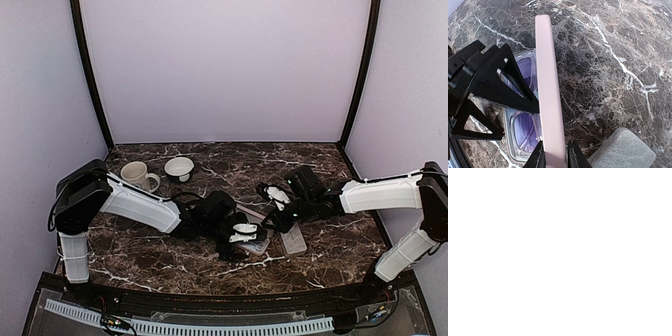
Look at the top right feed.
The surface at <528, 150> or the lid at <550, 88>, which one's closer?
Pretty sure it's the lid at <550, 88>.
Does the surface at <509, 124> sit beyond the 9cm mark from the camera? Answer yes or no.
Yes
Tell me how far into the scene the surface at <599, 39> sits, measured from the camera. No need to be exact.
That's 17cm.
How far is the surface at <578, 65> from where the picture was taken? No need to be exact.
Roughly 17cm from the viewpoint.
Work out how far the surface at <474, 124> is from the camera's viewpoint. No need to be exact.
I'd estimate 18cm.
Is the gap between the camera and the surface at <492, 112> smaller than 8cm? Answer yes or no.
No
